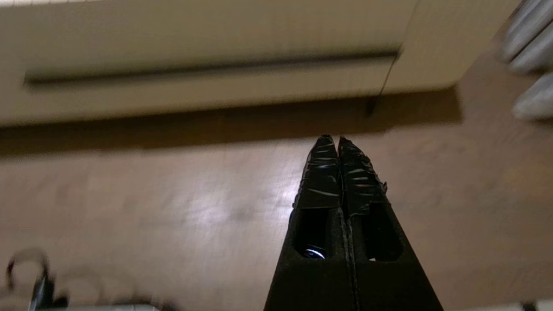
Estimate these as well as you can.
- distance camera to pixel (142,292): 0.742 m.
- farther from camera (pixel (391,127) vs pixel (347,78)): Pixel (391,127).
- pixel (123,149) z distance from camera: 0.853 m.
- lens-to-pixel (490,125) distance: 0.764 m.
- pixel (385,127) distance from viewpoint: 0.787 m.
